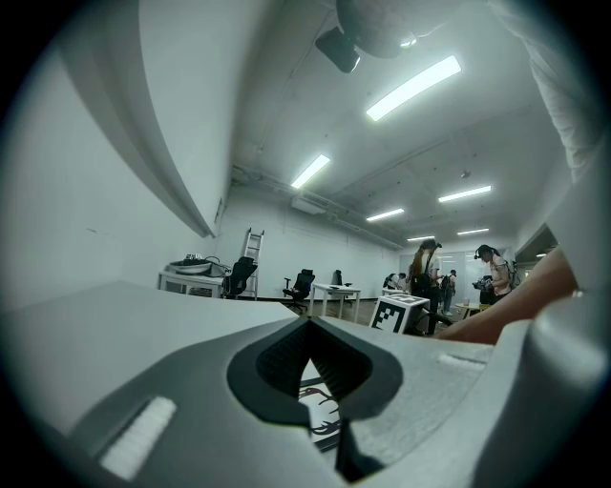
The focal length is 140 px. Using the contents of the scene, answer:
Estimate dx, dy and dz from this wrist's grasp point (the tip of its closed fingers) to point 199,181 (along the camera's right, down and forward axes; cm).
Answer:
(-106.5, -67.2, 104.8)

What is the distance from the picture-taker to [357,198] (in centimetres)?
437.4

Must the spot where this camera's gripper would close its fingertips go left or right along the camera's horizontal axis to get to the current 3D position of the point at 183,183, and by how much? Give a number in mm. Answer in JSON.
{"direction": "left", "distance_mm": 921}

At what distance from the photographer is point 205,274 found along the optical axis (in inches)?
54.39

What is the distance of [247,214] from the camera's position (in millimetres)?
3591

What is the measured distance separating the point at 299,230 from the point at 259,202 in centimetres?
139.6

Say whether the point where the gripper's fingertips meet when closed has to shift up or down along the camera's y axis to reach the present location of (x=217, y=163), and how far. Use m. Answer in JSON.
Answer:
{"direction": "up", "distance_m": 1.143}

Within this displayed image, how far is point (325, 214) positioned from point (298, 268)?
6.736 feet

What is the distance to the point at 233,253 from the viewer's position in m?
3.29

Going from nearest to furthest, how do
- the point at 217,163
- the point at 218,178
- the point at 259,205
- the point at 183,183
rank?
the point at 183,183 → the point at 217,163 → the point at 218,178 → the point at 259,205

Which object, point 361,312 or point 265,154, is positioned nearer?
point 265,154

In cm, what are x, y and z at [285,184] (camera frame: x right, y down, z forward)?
(-53.7, -155.3, 354.5)

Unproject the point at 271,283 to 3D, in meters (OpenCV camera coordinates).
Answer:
(-0.911, 1.024, 3.611)

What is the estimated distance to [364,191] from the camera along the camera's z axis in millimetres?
3911

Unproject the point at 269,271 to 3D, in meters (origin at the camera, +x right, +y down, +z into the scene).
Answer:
(-0.963, 0.703, 3.651)

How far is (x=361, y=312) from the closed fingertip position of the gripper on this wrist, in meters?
4.21

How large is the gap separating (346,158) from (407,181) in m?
1.84

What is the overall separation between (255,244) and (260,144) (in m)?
2.32

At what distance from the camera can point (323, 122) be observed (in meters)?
1.93

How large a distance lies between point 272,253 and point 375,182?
3329 mm

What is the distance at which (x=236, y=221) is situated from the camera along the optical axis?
3433 millimetres

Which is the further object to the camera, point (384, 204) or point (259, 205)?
point (384, 204)

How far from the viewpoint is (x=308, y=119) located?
1.90m

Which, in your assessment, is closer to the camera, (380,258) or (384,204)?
(384,204)

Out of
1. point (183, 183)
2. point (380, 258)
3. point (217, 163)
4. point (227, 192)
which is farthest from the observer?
point (380, 258)

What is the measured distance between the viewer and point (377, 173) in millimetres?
2871

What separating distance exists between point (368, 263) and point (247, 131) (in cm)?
566.8
